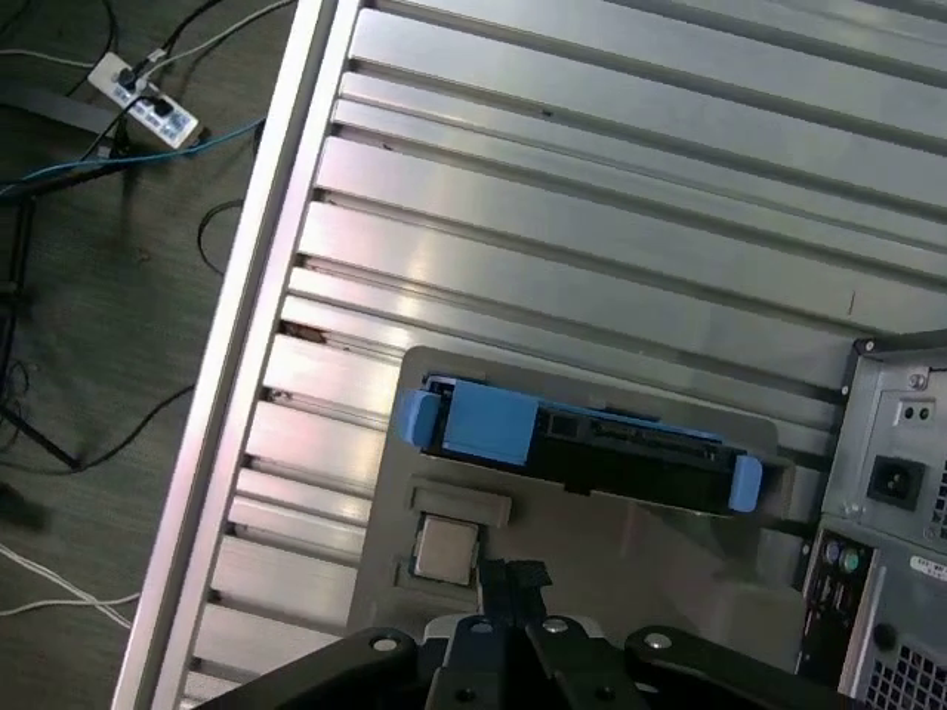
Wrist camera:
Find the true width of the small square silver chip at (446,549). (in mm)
About 32 millimetres
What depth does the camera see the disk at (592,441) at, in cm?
About 18.4 centimetres
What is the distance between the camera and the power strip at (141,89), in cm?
About 116.4 centimetres
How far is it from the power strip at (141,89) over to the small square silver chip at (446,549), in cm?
About 124.5 centimetres
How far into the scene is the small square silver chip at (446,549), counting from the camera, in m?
About 0.318 metres
